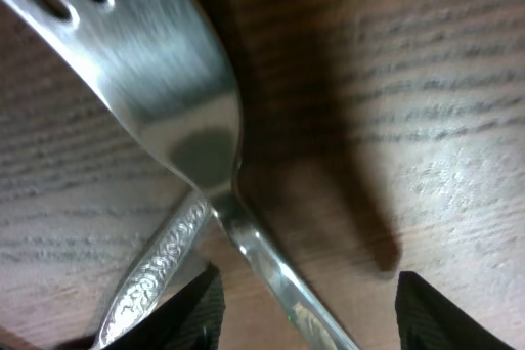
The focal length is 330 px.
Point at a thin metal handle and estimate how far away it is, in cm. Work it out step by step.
Location: (141, 290)
Edge pixels: (135, 265), (167, 285)
Apparent size = sqrt((167 - 135)^2 + (285 - 265)^2) = 38 px
True size: about 1.0 cm
Distance from the camera = focal length * true size / apparent size = 330 * 1.0 / 38 = 8.7 cm
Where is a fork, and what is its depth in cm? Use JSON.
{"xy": [135, 39], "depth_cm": 5.6}
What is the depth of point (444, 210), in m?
0.089
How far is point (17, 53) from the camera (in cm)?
6.1
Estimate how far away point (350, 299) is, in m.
0.106
